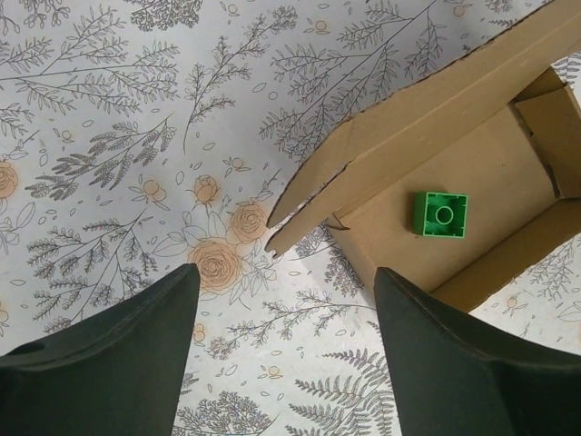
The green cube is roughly 36 millimetres across.
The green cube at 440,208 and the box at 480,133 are 71 millimetres apart.
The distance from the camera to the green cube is 285 millimetres.
